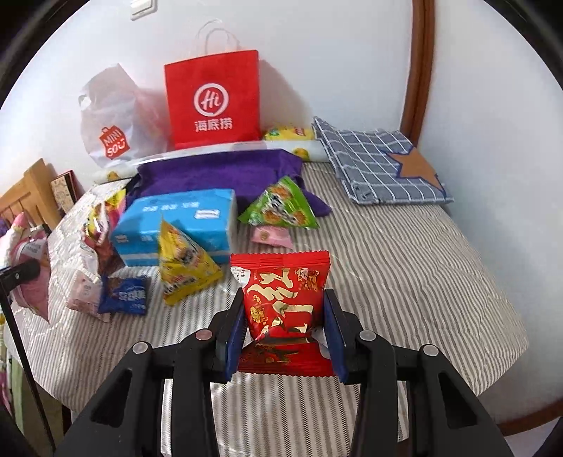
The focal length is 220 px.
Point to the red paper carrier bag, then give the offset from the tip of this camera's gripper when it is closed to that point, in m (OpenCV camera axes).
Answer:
[213, 98], offset (-0.169, -0.363, 0.277)

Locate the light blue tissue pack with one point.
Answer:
(176,221)

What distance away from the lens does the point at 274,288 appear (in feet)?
0.326

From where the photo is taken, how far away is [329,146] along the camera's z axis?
1.347 ft

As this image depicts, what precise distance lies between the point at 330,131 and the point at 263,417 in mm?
502

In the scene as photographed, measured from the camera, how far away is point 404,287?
21.7 cm

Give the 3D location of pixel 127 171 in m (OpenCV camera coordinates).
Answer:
(-0.400, -0.172, 0.423)

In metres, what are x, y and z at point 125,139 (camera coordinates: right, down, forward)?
(-0.405, -0.253, 0.394)

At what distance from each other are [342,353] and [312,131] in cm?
60.0

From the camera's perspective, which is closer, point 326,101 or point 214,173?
point 214,173

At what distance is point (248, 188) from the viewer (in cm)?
36.2

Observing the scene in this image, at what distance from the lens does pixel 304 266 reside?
0.346 ft

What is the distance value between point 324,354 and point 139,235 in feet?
0.709

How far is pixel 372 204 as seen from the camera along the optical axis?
0.344 meters

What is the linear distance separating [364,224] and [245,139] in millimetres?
353

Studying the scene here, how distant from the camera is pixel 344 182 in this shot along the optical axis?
38.0cm

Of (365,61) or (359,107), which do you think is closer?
(365,61)

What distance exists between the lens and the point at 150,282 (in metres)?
0.211

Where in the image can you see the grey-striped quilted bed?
(405, 281)

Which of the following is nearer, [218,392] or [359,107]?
[218,392]
